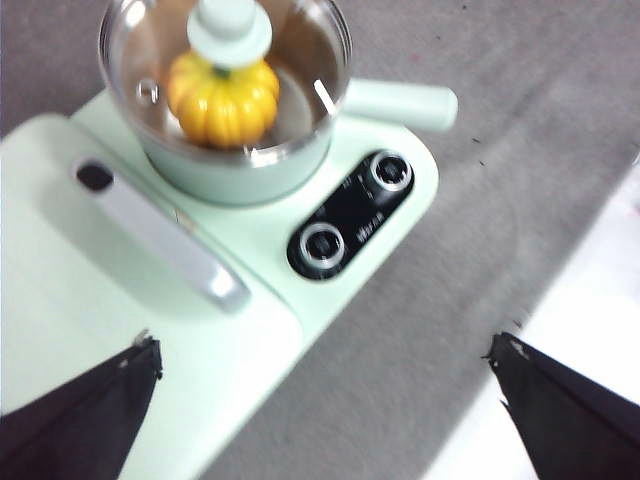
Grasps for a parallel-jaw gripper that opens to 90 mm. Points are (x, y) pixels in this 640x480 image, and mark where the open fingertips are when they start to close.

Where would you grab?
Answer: [[273, 263], [360, 230]]

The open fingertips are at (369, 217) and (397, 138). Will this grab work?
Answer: Yes

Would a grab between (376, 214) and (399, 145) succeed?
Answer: Yes

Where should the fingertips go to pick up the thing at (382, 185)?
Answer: [[379, 131], [393, 225]]

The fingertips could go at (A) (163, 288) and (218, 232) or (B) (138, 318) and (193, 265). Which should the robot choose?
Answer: A

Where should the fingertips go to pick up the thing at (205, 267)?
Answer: [[142, 267], [193, 214]]

